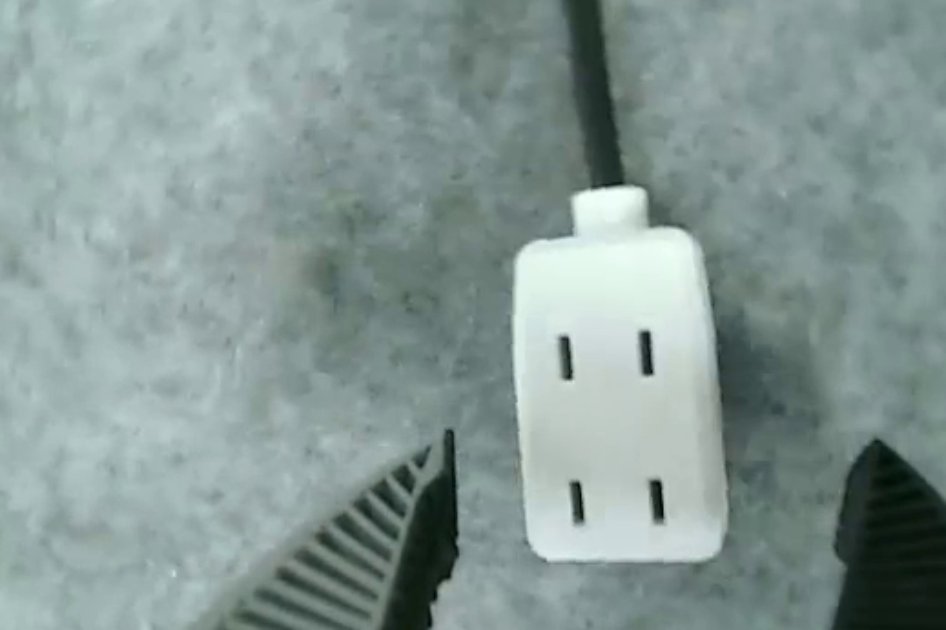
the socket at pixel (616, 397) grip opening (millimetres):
29
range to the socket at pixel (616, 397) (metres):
0.114
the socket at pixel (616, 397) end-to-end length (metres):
0.054
